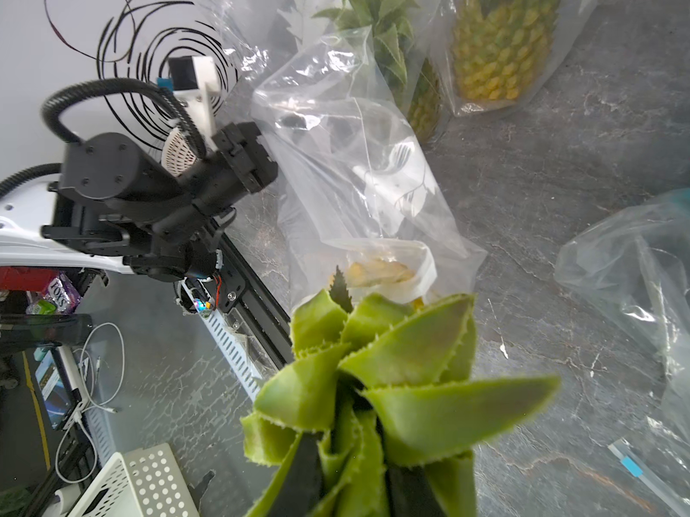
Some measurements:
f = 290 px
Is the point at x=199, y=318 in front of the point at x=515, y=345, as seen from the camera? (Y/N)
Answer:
N
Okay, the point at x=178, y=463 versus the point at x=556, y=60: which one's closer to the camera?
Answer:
point at x=556, y=60
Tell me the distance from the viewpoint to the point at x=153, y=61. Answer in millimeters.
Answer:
585
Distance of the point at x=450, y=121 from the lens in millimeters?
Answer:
416
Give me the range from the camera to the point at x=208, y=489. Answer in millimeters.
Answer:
487
